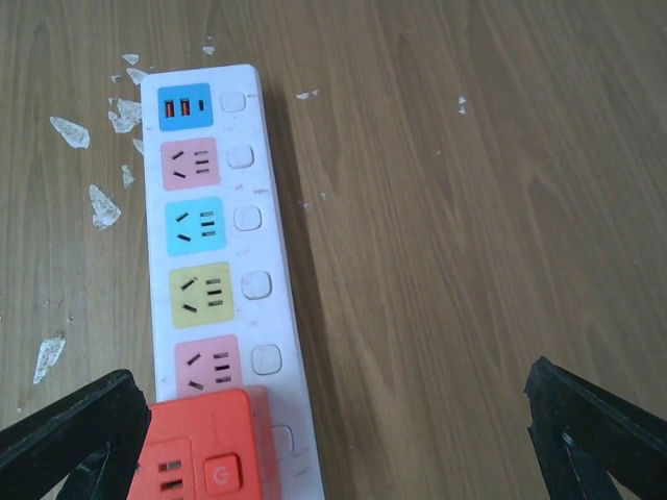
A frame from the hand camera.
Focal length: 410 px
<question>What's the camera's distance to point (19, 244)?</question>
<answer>26.0 cm.</answer>
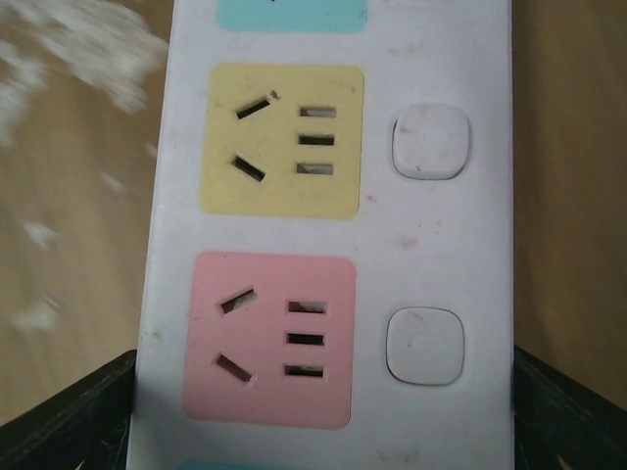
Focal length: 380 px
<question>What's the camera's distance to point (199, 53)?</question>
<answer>8.4 cm.</answer>
